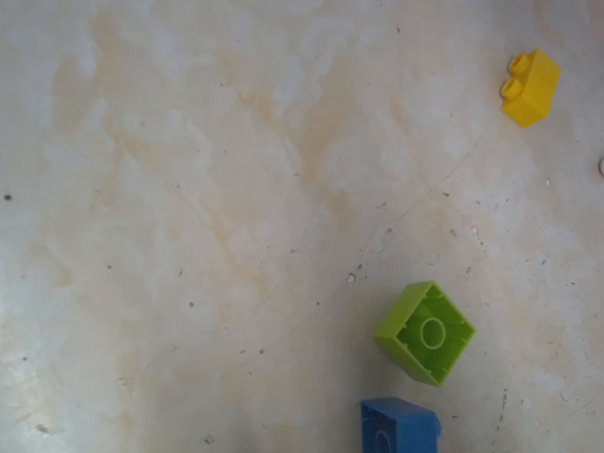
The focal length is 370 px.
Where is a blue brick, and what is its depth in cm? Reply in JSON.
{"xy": [401, 428], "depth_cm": 14.2}
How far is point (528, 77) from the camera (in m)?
0.198
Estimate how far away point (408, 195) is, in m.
0.186
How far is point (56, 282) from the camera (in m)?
0.133
